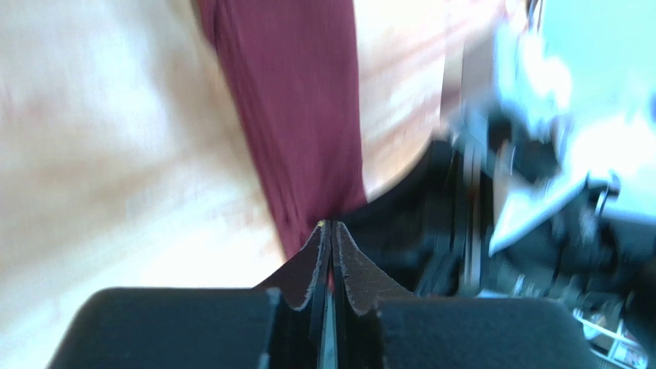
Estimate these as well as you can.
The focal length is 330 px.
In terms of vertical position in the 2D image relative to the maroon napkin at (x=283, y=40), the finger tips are further down.
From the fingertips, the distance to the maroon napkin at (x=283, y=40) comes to 12.0 centimeters.
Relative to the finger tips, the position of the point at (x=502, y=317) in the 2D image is lower.
